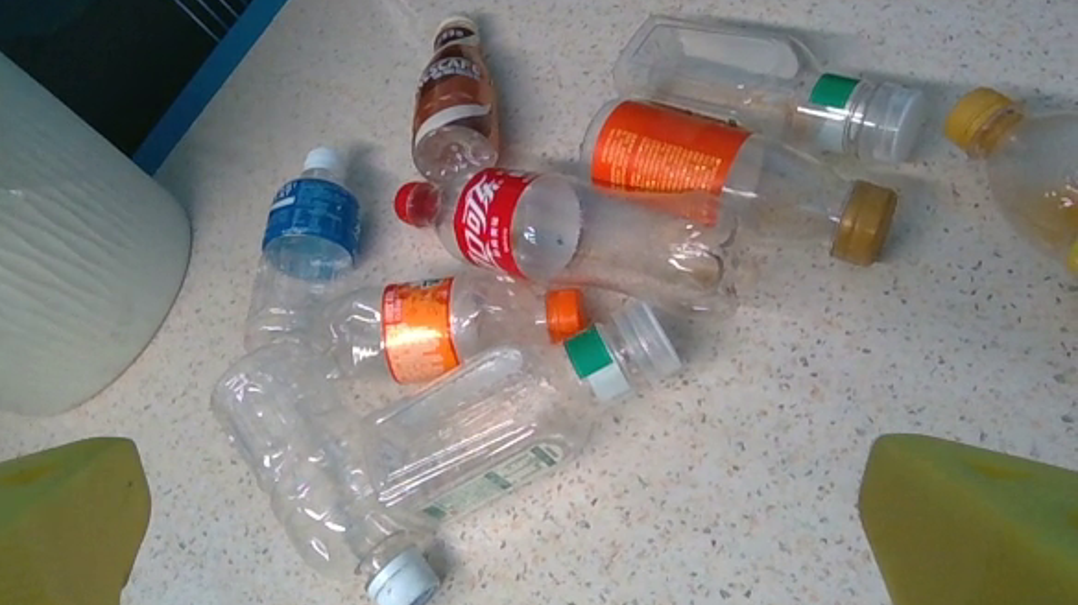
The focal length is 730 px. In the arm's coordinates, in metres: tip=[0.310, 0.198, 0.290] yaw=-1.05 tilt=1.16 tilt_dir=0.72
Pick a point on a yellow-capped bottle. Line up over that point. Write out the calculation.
Yellow-capped bottle: at (1014, 152)
Spot straight below the gripper: below the image
Gap right in the image ≈ 0.151 m
Gap up in the image ≈ 0.184 m
Image right, in the arm's axes = (cos(yaw), sin(yaw)) = (cos(-1.05), sin(-1.05)) = (0.498, -0.867)
Image up, in the arm's axes = (-sin(yaw), cos(yaw)) = (0.867, 0.498)
Move = gap right · image right + gap up · image up = 0.151 · (0.498, -0.867) + 0.184 · (0.867, 0.498) = (0.235, -0.039) m
Goal = tip + move = (0.310, 0.198) + (0.235, -0.039) = (0.545, 0.159) m
Distance to move = √(0.235² + (-0.039)²) = 0.238 m
Already lined up (within 0.02 m)? 0.238 ≥ 0.02, so no
